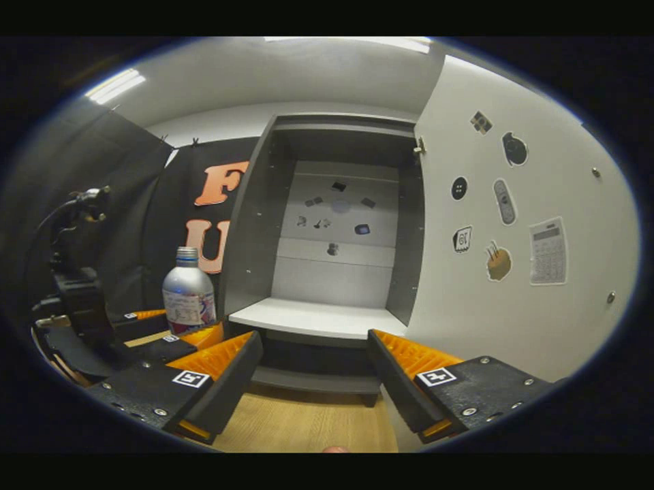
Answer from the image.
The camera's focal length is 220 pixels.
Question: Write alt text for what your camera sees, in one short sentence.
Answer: A fisheye view of an open cabinet with stickers on its door, a bottle to the left, and gripper jaws in the foreground.

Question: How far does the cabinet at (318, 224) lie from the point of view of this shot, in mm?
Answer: 753

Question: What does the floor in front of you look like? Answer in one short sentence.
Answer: It is a light brown floor that looks like wood.

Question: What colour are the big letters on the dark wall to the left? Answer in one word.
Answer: Orange

